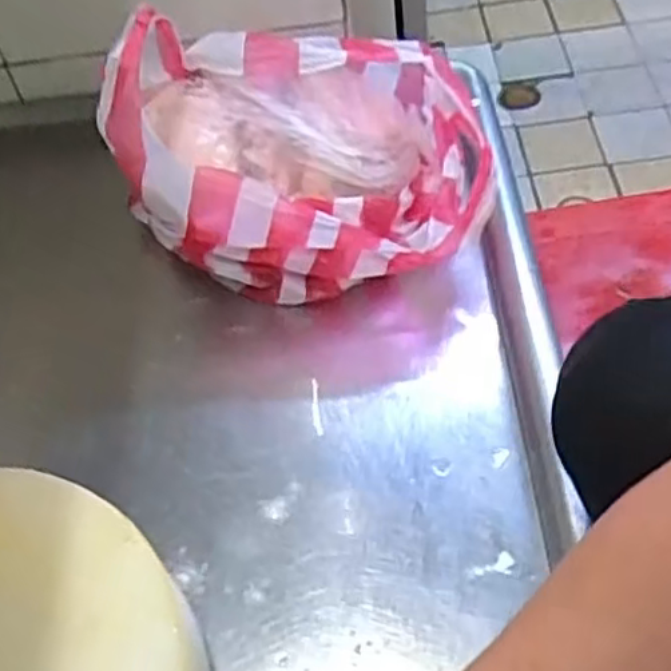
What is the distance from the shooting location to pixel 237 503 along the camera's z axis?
27.18 inches

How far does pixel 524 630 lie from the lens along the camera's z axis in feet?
1.254

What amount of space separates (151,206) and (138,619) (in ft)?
1.193

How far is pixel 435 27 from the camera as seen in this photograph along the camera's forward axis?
2.204 meters

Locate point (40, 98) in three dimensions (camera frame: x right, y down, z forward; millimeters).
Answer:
(-332, -267, 985)

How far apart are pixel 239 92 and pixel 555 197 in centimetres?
133.2

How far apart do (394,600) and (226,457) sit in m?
0.194

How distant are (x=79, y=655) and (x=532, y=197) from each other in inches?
62.04

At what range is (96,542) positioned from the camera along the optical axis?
587 millimetres

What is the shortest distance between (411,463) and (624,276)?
55.6 centimetres

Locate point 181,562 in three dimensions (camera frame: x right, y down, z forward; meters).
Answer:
(-0.123, 0.181, 0.663)

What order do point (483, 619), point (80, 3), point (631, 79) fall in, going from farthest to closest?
point (631, 79) → point (80, 3) → point (483, 619)

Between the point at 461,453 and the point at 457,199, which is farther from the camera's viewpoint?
the point at 457,199

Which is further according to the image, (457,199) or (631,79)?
(631,79)

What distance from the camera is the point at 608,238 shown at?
1146mm

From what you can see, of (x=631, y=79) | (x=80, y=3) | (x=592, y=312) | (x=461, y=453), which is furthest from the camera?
(x=631, y=79)

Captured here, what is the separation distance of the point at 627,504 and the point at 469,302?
46.7cm

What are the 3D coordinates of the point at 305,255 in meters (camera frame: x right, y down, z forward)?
(-0.027, -0.071, 0.762)

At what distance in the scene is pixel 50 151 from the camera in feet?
3.240

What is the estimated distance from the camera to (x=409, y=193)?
0.796 metres

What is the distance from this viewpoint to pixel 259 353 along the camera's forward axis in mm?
806

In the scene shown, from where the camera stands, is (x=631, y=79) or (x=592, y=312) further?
(x=631, y=79)

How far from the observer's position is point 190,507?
69.6cm
